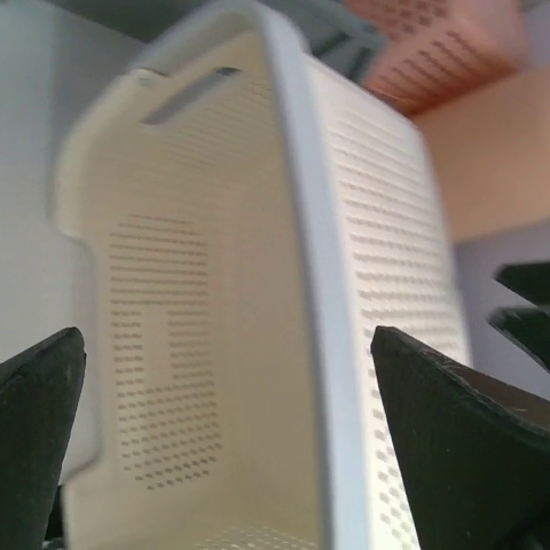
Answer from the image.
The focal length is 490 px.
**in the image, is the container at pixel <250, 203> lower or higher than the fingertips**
higher

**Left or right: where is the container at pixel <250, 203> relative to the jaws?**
right

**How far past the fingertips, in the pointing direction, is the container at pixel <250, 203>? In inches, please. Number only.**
13.9

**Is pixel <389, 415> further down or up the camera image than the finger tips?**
down

